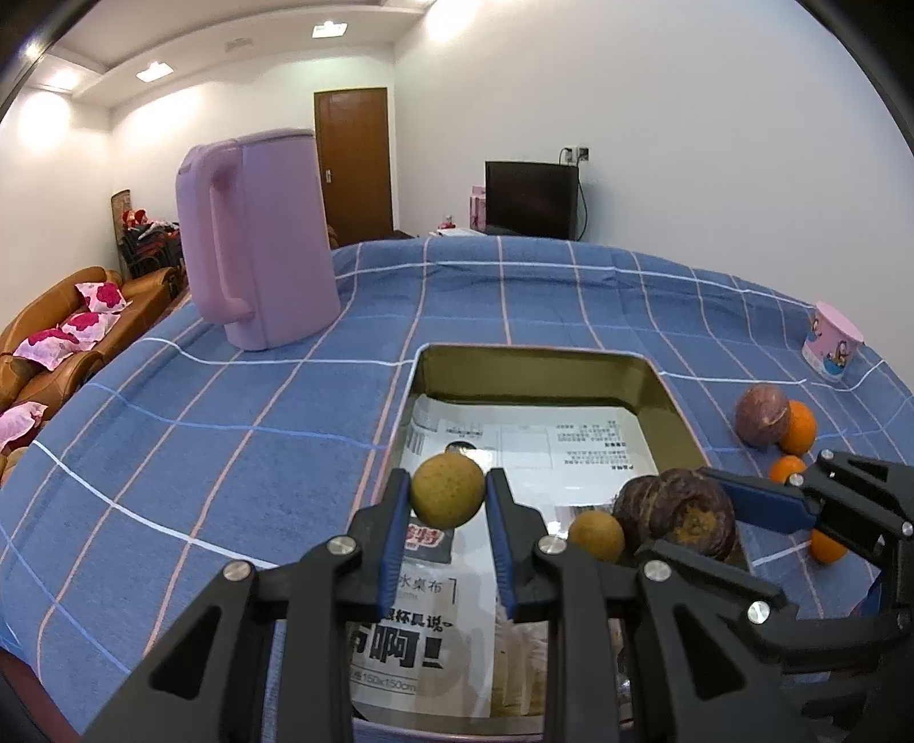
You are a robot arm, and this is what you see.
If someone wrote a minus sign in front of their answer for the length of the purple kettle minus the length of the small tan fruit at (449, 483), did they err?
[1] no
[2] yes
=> [2] yes
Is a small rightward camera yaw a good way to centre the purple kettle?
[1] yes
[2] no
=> [2] no
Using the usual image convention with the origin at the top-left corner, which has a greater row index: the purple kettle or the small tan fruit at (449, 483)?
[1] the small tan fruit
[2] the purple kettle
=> [1] the small tan fruit
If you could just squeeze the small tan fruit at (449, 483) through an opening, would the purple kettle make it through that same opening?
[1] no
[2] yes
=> [1] no
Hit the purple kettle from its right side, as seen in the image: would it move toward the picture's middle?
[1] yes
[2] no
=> [2] no
